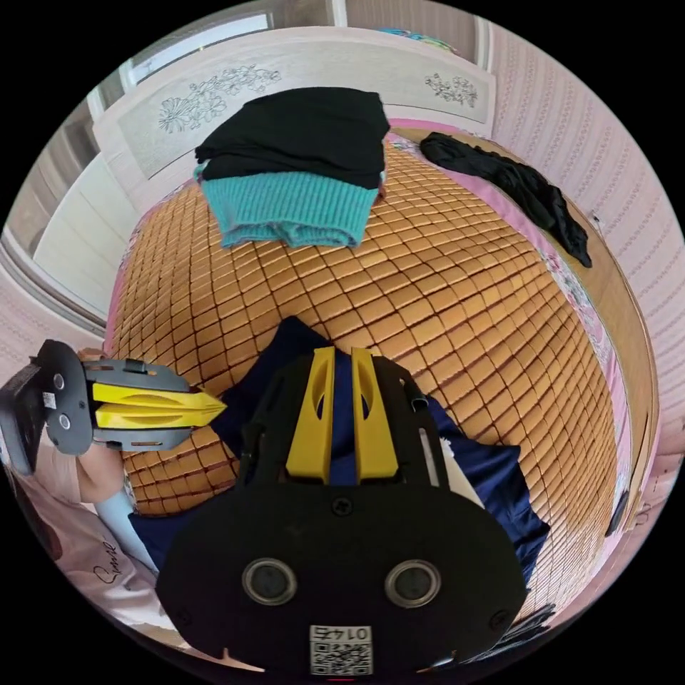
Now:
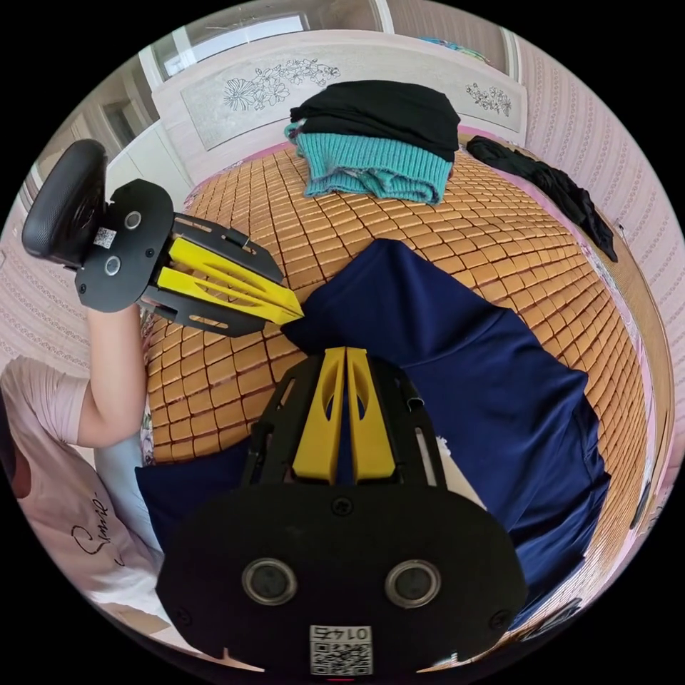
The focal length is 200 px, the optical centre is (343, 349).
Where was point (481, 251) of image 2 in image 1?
[399, 312]
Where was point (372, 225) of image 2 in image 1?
[279, 289]
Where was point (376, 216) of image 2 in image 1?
[284, 276]
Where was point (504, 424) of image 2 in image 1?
hidden
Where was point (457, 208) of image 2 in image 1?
[384, 246]
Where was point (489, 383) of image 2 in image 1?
hidden
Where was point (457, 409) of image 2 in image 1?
hidden
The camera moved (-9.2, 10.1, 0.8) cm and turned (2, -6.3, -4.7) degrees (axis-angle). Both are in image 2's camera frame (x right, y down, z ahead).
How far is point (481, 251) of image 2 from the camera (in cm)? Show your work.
In image 1: (399, 312)
Lens distortion: too large to triangulate
Depth ≈ 21.0 cm
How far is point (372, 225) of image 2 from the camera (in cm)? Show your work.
In image 1: (279, 289)
Lens distortion: too large to triangulate
Depth ≈ 24.9 cm
